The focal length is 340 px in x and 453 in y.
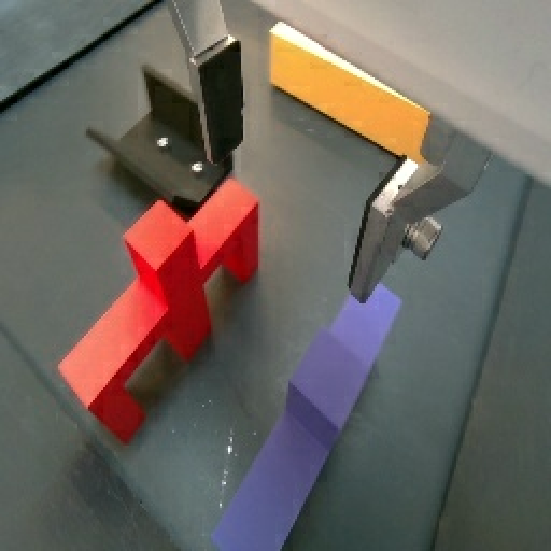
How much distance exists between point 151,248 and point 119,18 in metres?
0.413

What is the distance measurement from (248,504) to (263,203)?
0.228 meters

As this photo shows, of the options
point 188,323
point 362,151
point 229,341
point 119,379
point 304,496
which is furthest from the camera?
point 362,151

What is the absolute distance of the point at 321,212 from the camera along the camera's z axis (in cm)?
34.5

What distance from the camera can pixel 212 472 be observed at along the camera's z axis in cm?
24.0

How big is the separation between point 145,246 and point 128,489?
0.125m

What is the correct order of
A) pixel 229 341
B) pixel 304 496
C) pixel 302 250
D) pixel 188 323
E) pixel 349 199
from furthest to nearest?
pixel 349 199, pixel 302 250, pixel 229 341, pixel 188 323, pixel 304 496

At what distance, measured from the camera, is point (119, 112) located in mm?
405

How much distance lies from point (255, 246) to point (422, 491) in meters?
0.188

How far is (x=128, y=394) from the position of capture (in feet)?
0.731

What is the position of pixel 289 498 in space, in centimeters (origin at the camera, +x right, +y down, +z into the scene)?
(1.0, 8.7, 17.3)

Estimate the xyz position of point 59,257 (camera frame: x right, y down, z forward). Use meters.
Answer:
(-0.198, -0.013, 0.314)

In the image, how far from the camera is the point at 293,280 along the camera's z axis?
30.9 centimetres

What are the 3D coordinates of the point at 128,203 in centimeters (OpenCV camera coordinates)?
(-14.5, -5.5, 34.4)

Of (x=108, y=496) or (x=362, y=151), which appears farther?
(x=362, y=151)

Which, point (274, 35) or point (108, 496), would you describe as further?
point (274, 35)

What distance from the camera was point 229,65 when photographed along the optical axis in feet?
0.517

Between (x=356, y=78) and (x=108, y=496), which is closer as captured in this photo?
(x=108, y=496)

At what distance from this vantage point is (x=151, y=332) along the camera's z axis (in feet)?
0.699

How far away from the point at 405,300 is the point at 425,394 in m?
0.066

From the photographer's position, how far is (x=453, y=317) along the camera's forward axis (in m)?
0.297

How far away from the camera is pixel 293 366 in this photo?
274 millimetres

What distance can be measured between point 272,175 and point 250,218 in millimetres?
117
